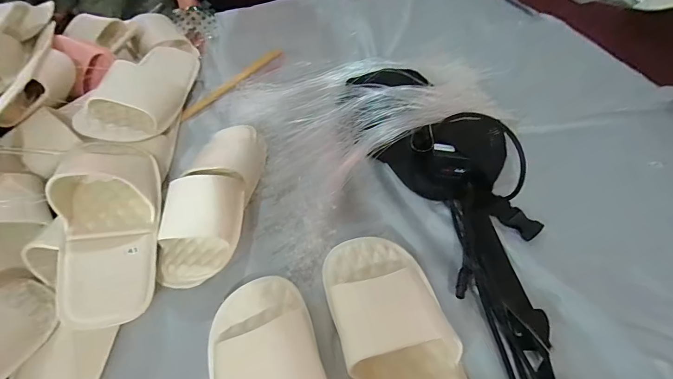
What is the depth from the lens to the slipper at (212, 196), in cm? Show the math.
Edges: (235, 125), (176, 288)
Real size parallel to the image plane ≈ 22.5 cm
Size in the image = √((235 − 176)² + (288 − 125)²) = 173 px
Focal length ≈ 350 px
Distance = focal length × real size ÷ size in the image = 350 × 22.5 ÷ 173 = 45.5 cm
